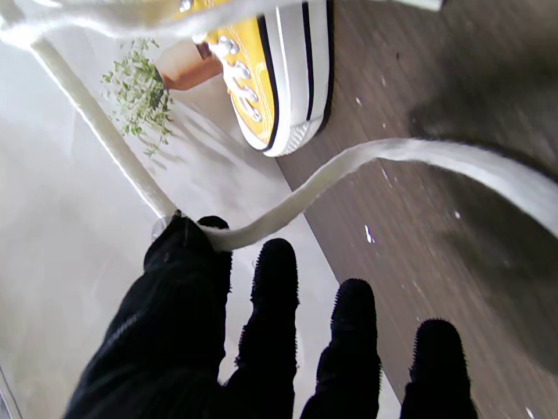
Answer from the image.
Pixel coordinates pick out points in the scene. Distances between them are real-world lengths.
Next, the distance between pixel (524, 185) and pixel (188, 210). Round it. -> roughly 46 centimetres
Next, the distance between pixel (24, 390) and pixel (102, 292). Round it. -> roughly 20 centimetres
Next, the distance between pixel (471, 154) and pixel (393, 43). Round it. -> roughly 5 centimetres
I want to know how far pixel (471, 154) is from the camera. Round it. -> Close to 10 centimetres.
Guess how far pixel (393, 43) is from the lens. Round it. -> Roughly 11 centimetres.
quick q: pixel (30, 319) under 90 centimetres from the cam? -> yes
